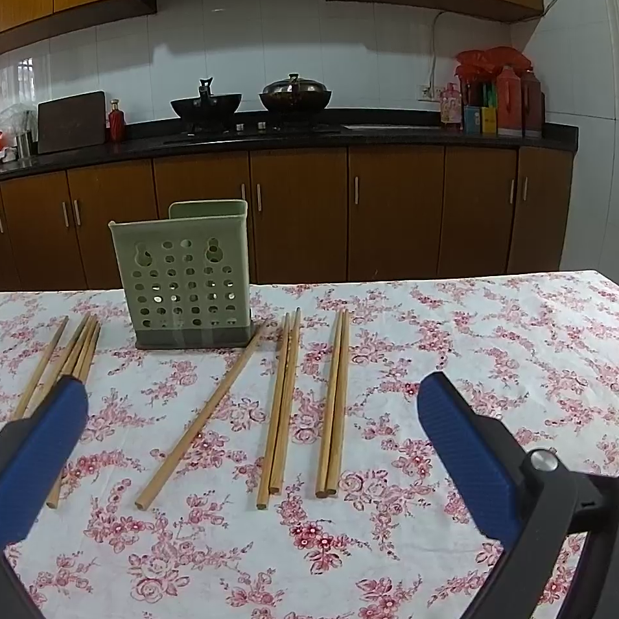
breadth of the green perforated utensil holder:
13.1 centimetres.
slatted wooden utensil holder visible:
0.
